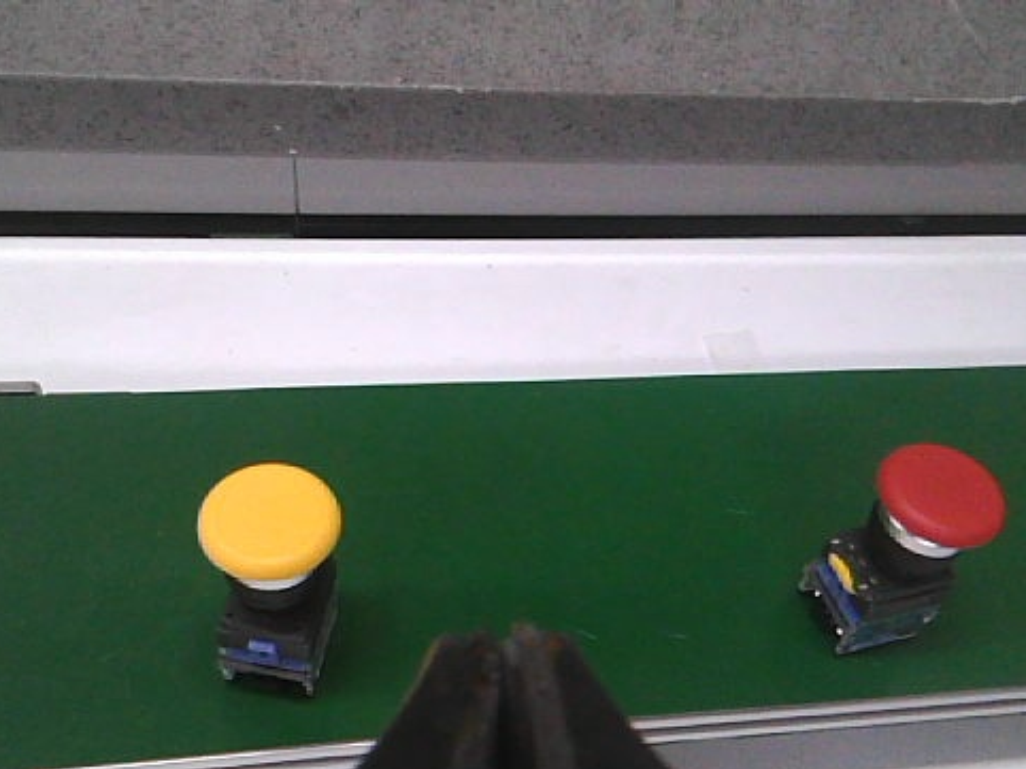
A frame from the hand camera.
1. To set a cup down right next to the red dome-capped button near (x=935, y=488), which side of the image should it go on, right or left?
Right.
2. After img = np.fliplr(img), which side of the red dome-capped button near (x=935, y=488) is the yellow mushroom-capped button near (x=269, y=522) on, right or left?
Right.
